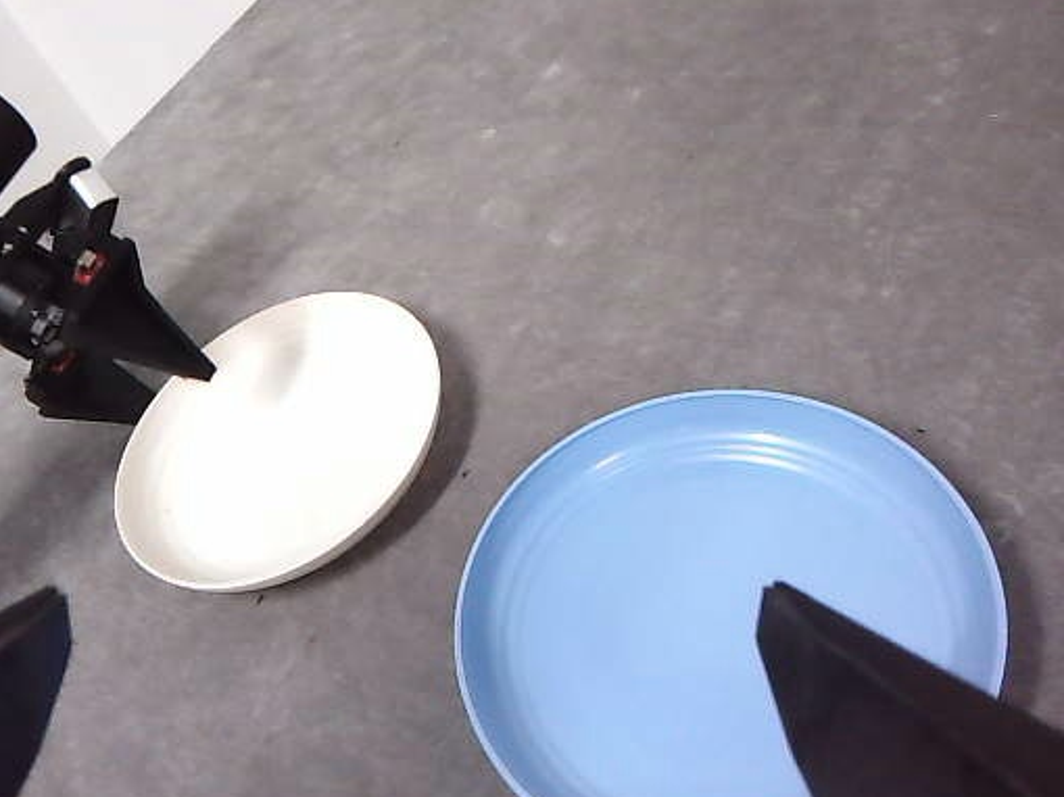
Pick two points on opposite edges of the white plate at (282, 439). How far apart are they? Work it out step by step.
Real span ≈ 19.7 cm
Edge pixels: (146, 573), (416, 318)
Apparent span = √((416 - 146)² + (573 - 318)²) = 371 px
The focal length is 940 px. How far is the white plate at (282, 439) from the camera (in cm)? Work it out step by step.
Depth = focal length × real span / apparent span = 940 × 19.7 / 371 = 49.9 cm
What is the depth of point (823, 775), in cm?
10.7
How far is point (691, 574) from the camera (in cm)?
38.6
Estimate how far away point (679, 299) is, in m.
0.489
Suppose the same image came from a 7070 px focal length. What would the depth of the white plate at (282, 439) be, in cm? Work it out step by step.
Depth = focal length × real span / apparent span = 7070 × 19.7 / 371 = 375.4 cm
